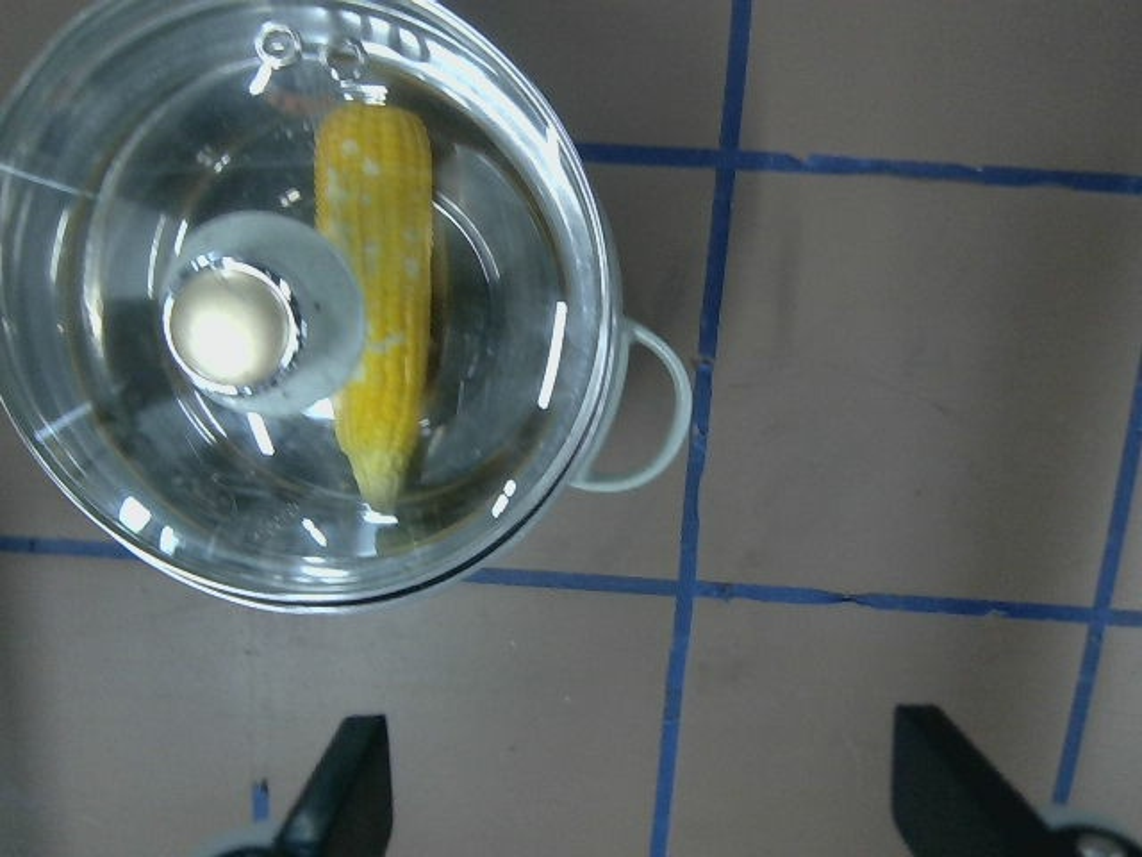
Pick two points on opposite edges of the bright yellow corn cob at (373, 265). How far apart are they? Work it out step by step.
Physical size ≈ 17.7 cm
Opposite edges: (373, 106), (373, 507)
Size in pixels = 507 - 106 = 401 px
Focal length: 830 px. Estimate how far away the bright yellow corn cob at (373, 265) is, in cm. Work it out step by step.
Depth = focal length × physical size / size in pixels = 830 × 17.7 / 401 = 36.6 cm
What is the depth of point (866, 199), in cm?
43.0
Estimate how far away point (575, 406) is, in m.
0.33
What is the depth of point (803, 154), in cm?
42.6
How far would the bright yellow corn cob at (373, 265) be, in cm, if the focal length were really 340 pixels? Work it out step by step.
Depth = focal length × physical size / size in pixels = 340 × 17.7 / 401 = 15.0 cm
